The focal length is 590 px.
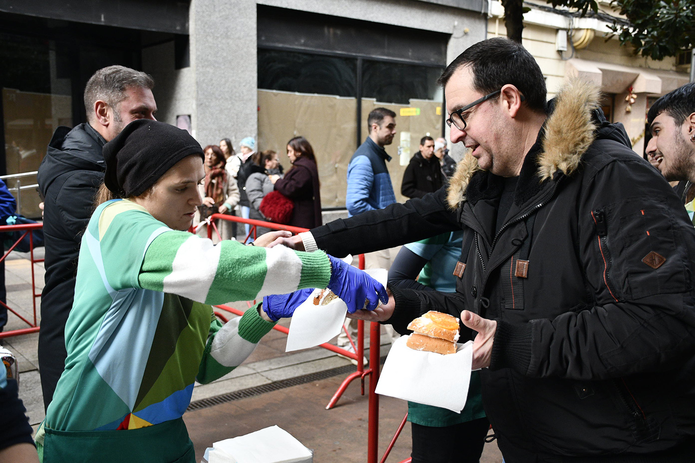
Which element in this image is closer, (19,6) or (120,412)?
(120,412)

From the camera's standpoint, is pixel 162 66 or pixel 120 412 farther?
pixel 162 66

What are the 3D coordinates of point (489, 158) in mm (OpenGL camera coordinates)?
(512, 264, -2150)

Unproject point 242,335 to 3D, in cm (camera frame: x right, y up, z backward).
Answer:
(-40, -40, -227)

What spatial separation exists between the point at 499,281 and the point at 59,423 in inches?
58.7

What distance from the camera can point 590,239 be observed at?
1744 millimetres

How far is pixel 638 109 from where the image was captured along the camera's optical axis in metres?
18.4

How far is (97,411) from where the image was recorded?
188cm

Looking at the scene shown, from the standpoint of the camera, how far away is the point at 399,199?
43.4ft

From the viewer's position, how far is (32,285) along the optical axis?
7.45 meters

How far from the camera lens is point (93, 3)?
8.98m

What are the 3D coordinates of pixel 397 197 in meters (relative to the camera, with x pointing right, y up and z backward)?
(1.12, 0.77, -13.26)

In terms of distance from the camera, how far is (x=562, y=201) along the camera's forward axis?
6.01 ft

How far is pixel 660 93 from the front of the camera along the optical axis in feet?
61.7

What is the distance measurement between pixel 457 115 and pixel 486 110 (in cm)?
11

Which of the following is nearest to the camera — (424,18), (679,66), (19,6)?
(19,6)

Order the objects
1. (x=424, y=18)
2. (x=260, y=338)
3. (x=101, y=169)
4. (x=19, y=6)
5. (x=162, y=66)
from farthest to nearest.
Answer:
(x=424, y=18)
(x=162, y=66)
(x=19, y=6)
(x=101, y=169)
(x=260, y=338)

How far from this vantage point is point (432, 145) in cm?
922

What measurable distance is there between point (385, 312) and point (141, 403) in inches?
36.9

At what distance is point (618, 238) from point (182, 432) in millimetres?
1561

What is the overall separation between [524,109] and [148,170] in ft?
4.25

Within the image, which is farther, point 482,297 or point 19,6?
point 19,6

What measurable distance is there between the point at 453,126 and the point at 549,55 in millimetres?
14659
